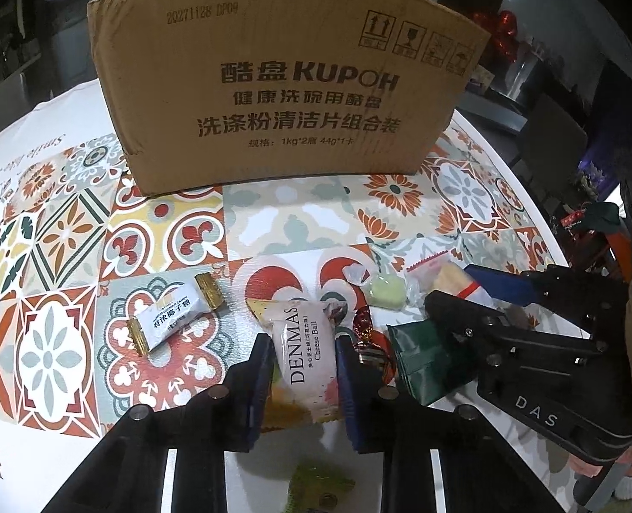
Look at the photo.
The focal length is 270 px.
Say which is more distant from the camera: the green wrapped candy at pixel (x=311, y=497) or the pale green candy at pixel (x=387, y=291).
Farther: the pale green candy
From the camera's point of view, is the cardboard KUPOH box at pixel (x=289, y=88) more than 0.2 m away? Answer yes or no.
no
